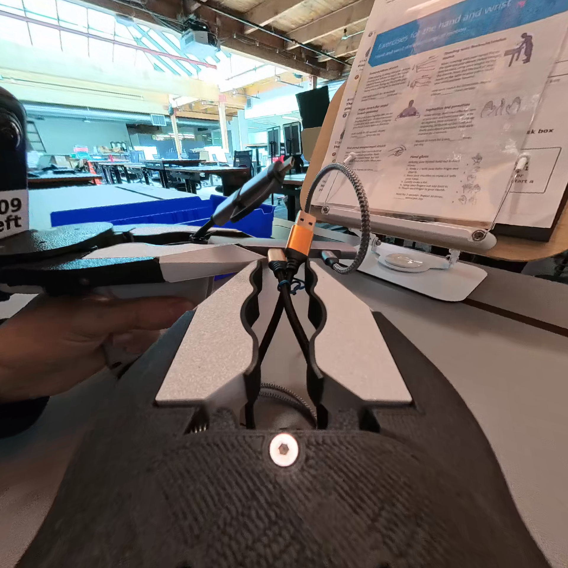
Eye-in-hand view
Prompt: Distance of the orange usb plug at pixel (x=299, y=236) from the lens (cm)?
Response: Approx. 14.5cm.

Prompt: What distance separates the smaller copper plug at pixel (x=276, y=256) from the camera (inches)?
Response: Approx. 5.7in.

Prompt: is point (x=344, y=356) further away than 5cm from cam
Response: Yes.

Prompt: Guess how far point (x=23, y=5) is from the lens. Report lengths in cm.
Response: Approx. 356.0cm.

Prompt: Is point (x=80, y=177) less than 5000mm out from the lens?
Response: Yes.

